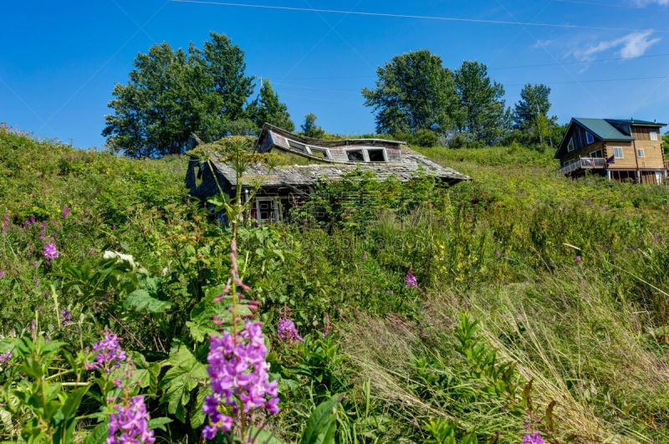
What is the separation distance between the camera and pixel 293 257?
3131 mm

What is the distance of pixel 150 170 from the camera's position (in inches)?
696

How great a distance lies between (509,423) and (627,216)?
399 inches

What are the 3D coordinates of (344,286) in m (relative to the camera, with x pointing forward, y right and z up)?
(3.56, 0.10, -0.64)

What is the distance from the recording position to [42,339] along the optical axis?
131 cm

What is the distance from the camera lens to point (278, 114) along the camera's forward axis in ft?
139

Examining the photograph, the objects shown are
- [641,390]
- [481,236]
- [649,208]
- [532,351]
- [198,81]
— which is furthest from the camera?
[198,81]

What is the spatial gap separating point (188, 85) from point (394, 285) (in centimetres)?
4267

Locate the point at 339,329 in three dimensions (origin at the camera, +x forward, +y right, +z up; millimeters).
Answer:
(2930, 44, -877)

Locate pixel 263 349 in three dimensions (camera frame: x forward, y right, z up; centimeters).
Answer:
(74, -15, -26)

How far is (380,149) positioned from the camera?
758 inches

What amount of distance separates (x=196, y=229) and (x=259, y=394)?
201 cm

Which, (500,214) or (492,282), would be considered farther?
(500,214)

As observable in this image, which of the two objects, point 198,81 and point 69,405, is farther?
point 198,81

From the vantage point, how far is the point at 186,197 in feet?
35.6

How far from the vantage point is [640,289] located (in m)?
3.51

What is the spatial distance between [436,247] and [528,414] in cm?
294

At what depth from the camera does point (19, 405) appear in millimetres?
1623

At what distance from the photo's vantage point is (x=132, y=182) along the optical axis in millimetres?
14109

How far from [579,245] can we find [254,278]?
4846mm

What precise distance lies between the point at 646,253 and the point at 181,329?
4607 millimetres

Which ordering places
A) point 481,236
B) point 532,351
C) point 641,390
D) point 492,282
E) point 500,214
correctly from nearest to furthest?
point 641,390 → point 532,351 → point 492,282 → point 481,236 → point 500,214
